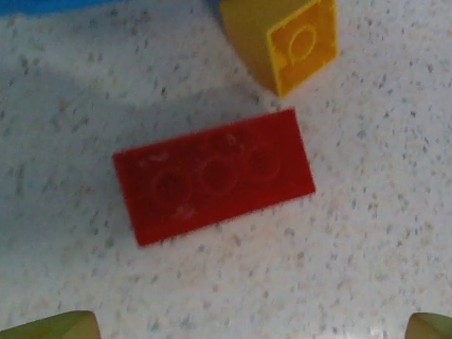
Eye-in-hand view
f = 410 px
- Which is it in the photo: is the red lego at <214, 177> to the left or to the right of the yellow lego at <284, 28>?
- left
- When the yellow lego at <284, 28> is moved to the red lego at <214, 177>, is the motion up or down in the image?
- down
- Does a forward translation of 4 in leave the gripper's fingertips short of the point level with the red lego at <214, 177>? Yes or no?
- no
